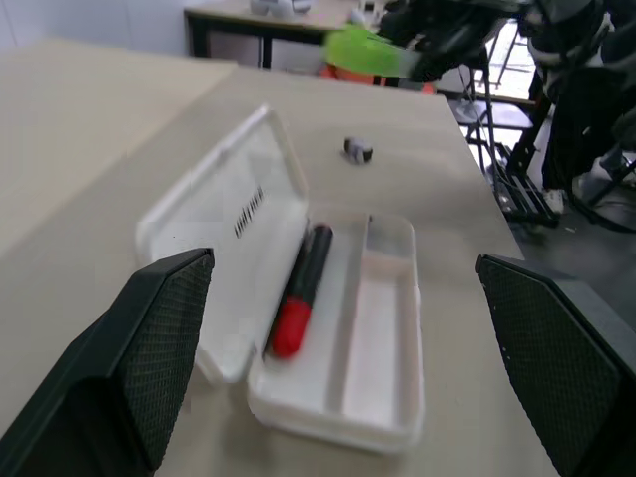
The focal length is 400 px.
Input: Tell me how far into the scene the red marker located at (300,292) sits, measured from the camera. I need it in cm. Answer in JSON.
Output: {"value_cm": 23.6}
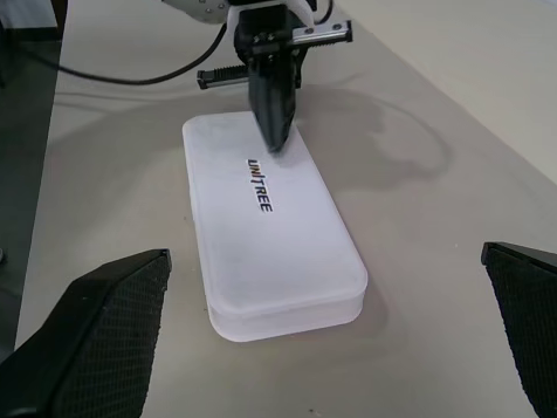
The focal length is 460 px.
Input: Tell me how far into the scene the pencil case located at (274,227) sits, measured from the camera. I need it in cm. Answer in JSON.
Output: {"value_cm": 28.1}
